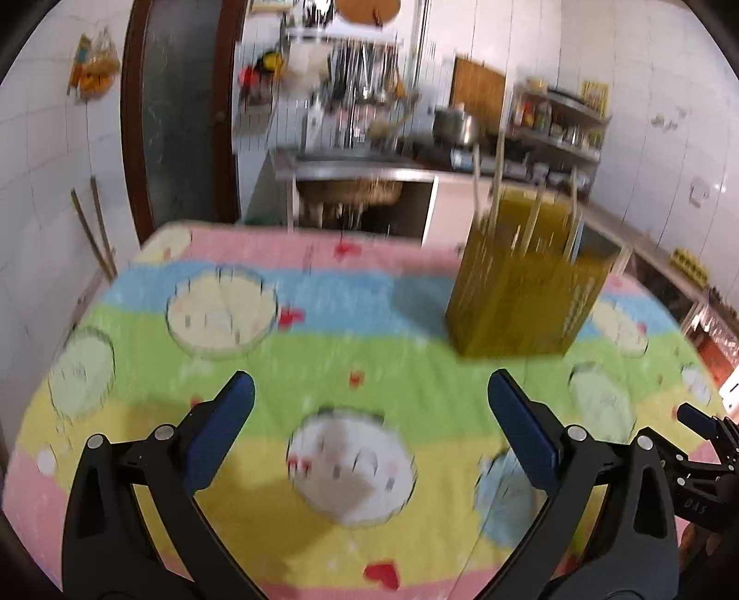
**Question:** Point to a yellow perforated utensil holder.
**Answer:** 527,277

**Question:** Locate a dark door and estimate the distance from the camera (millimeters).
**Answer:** 180,116, 963 millimeters

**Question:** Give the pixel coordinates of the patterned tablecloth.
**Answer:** 324,351

